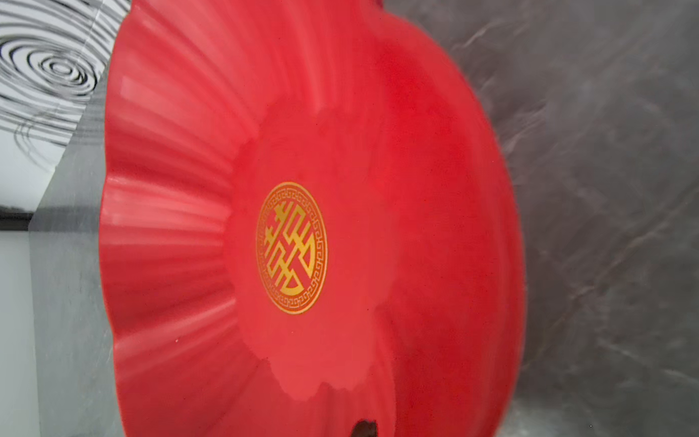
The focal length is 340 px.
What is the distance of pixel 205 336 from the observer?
0.20 m

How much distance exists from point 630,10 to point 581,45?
0.49 inches

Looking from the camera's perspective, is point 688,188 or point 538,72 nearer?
point 688,188

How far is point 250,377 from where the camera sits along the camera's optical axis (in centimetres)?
18.1

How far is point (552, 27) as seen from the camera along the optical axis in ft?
0.32

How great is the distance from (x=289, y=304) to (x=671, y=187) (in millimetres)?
149

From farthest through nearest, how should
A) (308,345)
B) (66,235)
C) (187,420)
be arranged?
(66,235) > (187,420) > (308,345)

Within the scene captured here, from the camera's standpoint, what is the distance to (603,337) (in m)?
0.08

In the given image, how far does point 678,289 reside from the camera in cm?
7.4

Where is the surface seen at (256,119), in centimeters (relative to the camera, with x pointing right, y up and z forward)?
(-4.5, 4.6, 18.2)

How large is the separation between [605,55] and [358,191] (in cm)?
8.7

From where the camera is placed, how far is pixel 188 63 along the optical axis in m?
0.18

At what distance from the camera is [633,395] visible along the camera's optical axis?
78mm

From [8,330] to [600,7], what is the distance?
936 millimetres

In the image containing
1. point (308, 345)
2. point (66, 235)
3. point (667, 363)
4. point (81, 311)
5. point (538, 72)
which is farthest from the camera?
point (66, 235)

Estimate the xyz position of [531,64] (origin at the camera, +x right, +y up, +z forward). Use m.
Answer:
(0.057, 0.044, 0.102)

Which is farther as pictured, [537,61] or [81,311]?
[81,311]

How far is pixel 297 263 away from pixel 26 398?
798 mm

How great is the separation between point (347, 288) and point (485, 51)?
9.6 centimetres

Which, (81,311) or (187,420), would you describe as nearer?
(187,420)

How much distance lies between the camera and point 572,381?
0.288 ft

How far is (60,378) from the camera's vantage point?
20.55 inches

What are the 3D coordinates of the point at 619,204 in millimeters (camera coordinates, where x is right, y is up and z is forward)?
(73, 4, 83)
